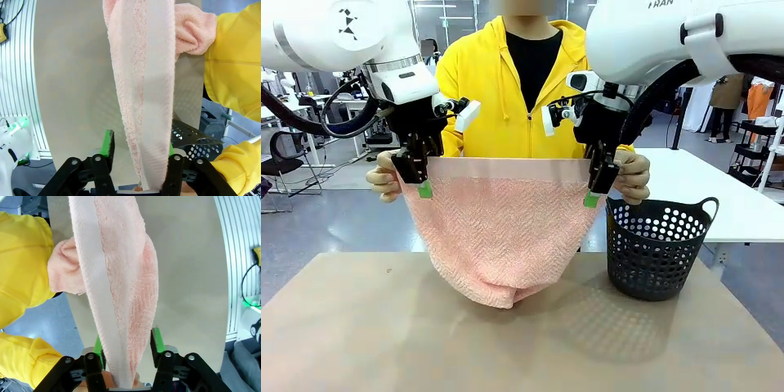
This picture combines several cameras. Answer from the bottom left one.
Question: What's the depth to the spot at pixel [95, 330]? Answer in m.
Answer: Roughly 0.571 m

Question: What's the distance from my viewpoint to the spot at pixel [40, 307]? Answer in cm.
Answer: Roughly 167.4 cm

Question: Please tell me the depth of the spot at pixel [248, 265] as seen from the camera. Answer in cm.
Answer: Roughly 51.4 cm

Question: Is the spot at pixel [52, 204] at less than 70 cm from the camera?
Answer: Yes

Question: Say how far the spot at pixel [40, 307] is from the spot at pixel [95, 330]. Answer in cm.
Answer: Roughly 150.4 cm

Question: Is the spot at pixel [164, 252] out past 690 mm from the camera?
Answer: No

